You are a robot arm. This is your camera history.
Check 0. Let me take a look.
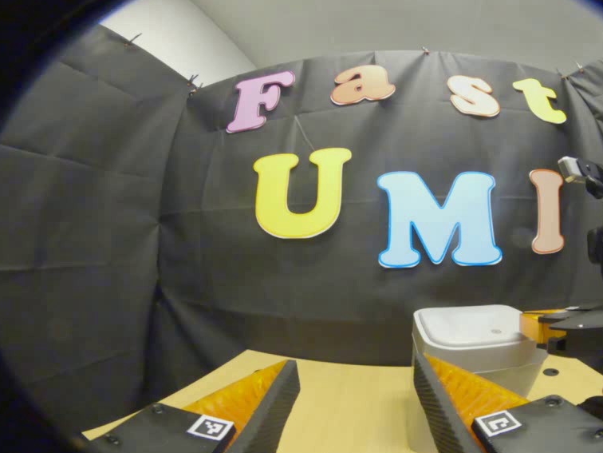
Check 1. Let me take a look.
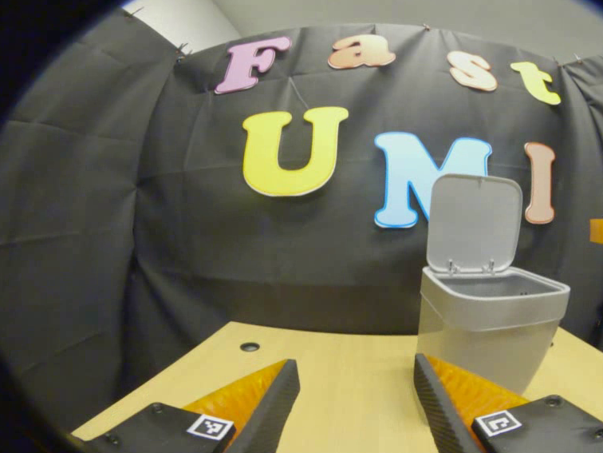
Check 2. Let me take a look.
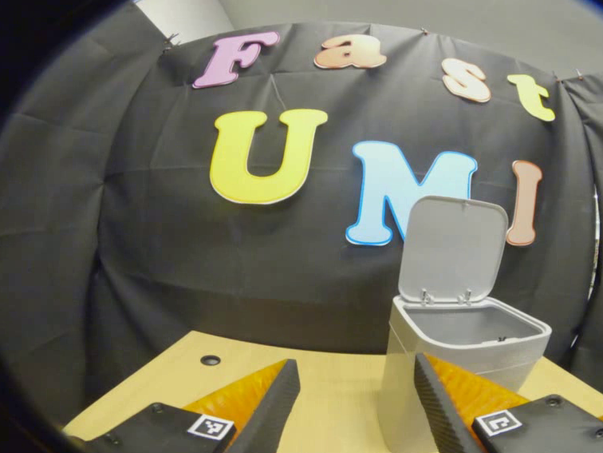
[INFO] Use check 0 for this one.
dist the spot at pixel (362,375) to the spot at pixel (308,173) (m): 0.783
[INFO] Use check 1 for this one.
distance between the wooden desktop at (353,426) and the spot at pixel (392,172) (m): 0.744
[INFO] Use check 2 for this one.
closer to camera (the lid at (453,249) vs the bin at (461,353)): bin
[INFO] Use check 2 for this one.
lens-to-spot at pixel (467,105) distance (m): 0.629
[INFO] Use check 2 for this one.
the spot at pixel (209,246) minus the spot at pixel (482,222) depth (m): 0.377
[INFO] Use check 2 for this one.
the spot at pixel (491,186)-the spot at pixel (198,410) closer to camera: spot at pixel (198,410)
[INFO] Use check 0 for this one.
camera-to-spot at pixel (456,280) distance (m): 0.655
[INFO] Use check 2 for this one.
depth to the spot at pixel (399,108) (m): 0.678
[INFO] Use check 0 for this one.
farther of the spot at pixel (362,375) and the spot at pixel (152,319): spot at pixel (152,319)
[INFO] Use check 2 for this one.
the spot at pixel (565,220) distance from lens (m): 0.535
